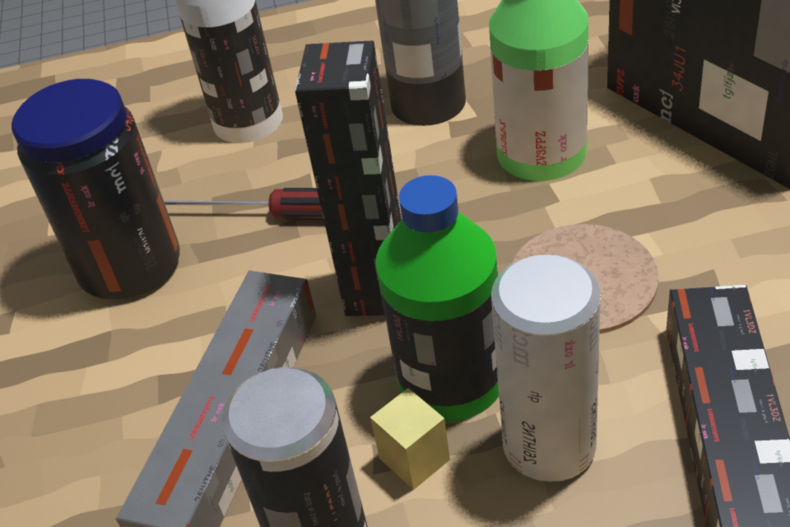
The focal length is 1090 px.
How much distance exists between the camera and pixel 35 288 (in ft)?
2.52

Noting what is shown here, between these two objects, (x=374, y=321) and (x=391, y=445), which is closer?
(x=391, y=445)

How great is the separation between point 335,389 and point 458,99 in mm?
280

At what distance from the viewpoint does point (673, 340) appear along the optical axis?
0.65 metres

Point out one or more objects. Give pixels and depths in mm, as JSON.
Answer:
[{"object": "bottle", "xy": [440, 300], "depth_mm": 570}, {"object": "jar", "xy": [96, 187], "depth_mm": 674}]

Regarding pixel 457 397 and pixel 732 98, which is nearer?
pixel 457 397

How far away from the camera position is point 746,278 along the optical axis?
69.6 centimetres

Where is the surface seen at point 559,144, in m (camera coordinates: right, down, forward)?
(0.116, -0.083, 0.762)

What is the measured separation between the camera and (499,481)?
2.008 feet

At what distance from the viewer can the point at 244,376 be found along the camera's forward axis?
639 mm

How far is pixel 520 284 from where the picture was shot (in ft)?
1.75

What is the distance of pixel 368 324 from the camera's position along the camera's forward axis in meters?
0.71

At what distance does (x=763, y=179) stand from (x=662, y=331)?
16.0cm

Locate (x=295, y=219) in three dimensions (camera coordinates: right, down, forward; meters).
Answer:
(-0.072, -0.032, 0.786)

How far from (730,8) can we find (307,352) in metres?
0.35

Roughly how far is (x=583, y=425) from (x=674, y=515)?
7.1 cm

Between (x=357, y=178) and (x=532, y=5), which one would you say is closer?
(x=357, y=178)

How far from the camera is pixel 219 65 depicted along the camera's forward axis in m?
0.80
